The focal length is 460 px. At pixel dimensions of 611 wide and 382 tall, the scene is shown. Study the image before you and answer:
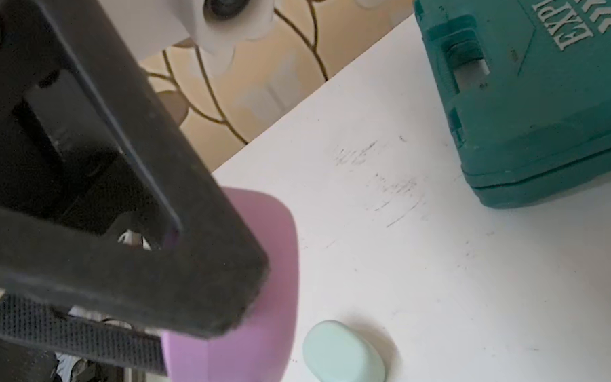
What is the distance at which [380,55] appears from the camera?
53.1 cm

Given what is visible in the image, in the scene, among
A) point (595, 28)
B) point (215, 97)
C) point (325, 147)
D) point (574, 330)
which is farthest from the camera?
point (215, 97)

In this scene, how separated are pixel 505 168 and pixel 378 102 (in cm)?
19.6

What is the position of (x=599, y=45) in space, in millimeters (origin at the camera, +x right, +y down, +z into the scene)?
(176, -80, 314)

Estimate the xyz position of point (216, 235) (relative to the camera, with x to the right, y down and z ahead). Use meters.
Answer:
(-0.016, 0.008, 0.080)

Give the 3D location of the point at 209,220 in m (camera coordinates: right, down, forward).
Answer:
(-0.018, 0.005, 0.081)

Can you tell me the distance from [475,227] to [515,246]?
0.030 metres

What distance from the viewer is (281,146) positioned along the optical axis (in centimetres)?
52.5

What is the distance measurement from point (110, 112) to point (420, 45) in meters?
0.467

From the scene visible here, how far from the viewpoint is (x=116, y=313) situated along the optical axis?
74 millimetres

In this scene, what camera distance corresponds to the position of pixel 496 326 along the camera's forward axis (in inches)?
11.24

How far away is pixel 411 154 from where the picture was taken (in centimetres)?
41.3

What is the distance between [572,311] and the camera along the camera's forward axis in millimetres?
271

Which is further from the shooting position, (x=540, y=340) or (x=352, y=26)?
(x=352, y=26)

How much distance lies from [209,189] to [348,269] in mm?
295

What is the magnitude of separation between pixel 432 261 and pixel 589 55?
150 mm

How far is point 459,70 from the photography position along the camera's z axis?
0.420 m

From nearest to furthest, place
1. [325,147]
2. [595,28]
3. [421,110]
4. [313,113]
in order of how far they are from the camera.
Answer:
1. [595,28]
2. [421,110]
3. [325,147]
4. [313,113]

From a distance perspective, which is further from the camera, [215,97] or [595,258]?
[215,97]

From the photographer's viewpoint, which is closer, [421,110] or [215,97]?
[421,110]

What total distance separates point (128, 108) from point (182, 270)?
0.029 metres

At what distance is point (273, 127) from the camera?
0.559 meters

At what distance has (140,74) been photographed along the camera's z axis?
84 mm
